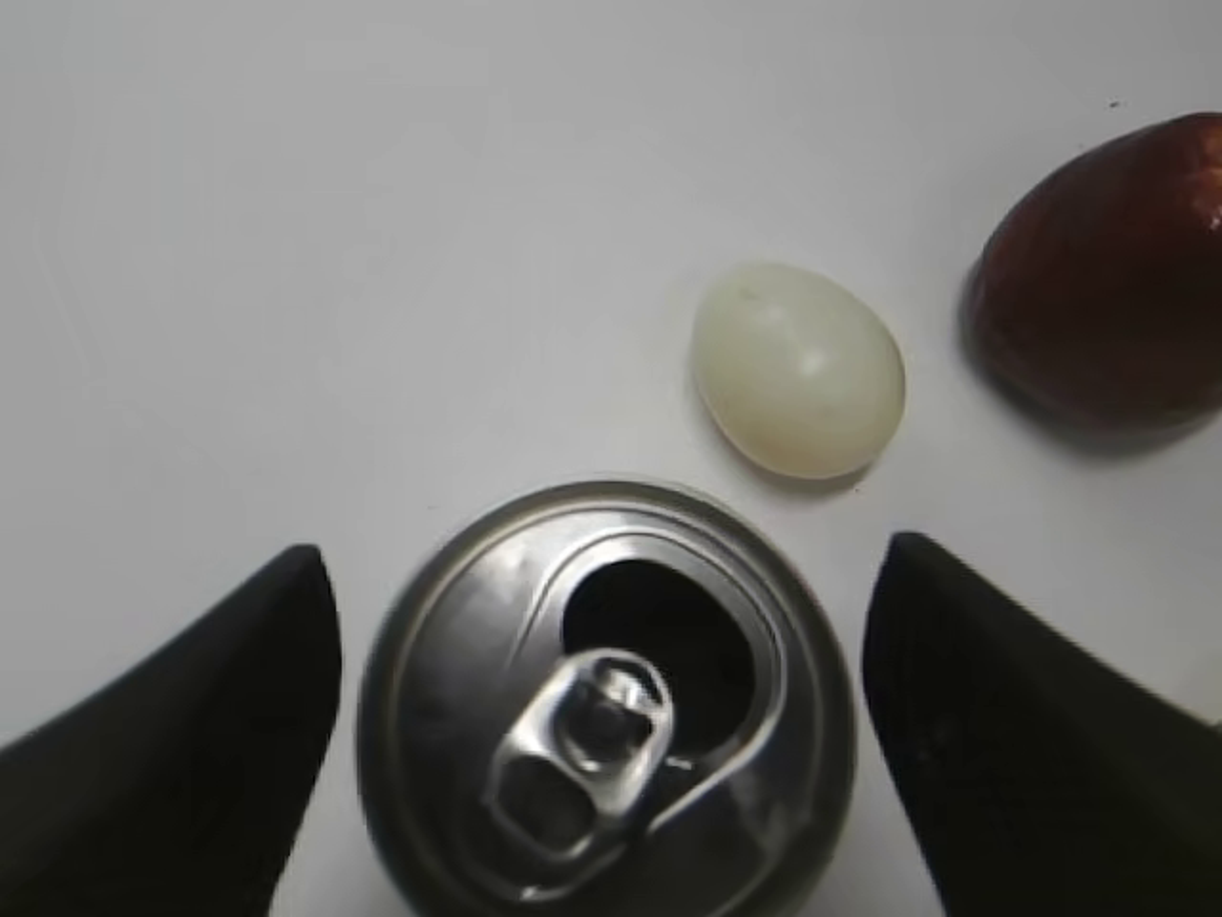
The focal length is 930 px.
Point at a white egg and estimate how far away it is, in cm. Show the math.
Position in the image: (797, 369)
Edge pixels: (697, 308), (892, 438)
Apparent size = sqrt((892 - 697)^2 + (438 - 308)^2) = 234 px
Physical size: about 5.0 cm
Depth = focal length * physical size / apparent size = 930 * 5.0 / 234 = 19.9 cm
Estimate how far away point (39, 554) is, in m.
0.21
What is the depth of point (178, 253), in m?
0.23
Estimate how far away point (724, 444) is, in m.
0.21
